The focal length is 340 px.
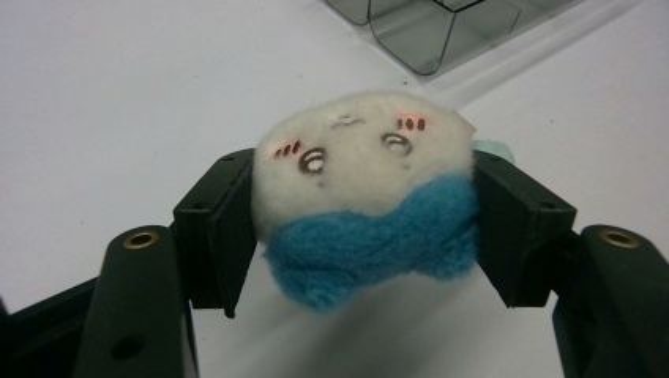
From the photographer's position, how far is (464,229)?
3.29 inches

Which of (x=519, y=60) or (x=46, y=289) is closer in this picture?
(x=46, y=289)

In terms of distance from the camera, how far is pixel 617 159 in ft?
0.549

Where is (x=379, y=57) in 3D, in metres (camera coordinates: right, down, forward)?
(0.029, -0.083, 0.215)

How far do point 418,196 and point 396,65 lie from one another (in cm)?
15.8

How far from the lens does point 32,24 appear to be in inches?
9.92

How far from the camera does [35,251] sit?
149mm

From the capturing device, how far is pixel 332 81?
205 mm

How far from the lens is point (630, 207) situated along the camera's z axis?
6.02 inches

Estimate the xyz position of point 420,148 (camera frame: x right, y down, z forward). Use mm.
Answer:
(20, -9, 80)

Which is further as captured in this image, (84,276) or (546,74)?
(546,74)

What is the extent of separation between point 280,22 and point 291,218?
8.16 inches

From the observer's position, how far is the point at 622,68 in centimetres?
20.4

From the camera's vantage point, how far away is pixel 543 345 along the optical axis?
0.402 ft

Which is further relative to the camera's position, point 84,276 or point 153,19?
point 153,19

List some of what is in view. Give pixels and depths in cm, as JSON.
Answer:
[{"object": "small plush toy", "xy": [366, 192], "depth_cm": 7.3}]

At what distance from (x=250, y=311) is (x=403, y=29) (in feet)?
0.545

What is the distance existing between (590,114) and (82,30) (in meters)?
0.336
